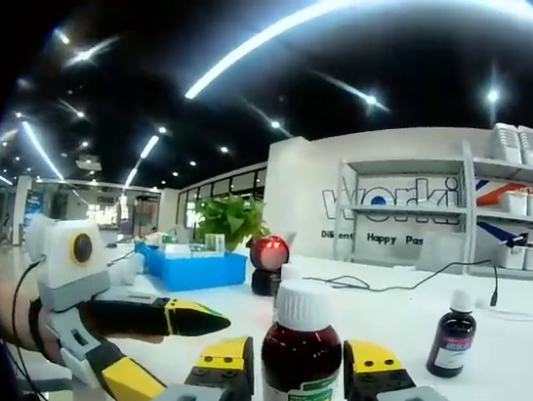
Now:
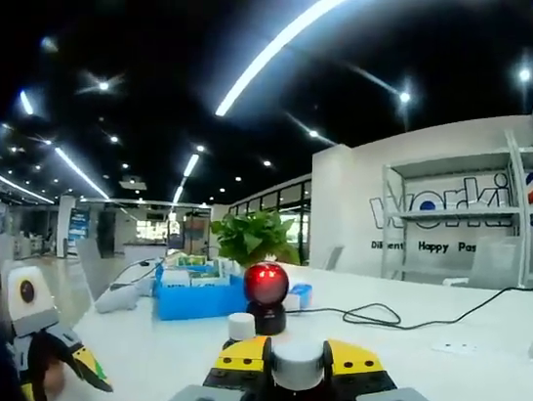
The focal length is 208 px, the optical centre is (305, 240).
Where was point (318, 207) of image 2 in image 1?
[272, 196]
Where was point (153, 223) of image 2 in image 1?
[102, 207]
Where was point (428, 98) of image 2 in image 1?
[390, 103]
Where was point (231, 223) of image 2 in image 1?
[212, 204]
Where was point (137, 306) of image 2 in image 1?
[134, 282]
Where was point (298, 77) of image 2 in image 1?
[271, 69]
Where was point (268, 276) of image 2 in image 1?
[274, 247]
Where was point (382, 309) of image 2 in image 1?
[352, 279]
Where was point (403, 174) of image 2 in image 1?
[358, 170]
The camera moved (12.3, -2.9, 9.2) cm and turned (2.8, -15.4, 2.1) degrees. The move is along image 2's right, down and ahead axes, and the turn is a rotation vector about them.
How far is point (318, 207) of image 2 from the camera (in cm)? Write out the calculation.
In image 1: (272, 196)
Lens distortion: small
Without the rotation = (272, 196) rotated by (-2.8, 15.4, -2.1) degrees = (327, 207)
Disparity in x = 327 - 318 = 9 px, too small to triangulate
Depth by eye ≈ 326.8 cm
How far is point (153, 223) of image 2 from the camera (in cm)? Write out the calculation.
In image 1: (102, 207)
Lens distortion: too large to triangulate
Depth by eye ≈ 502.9 cm
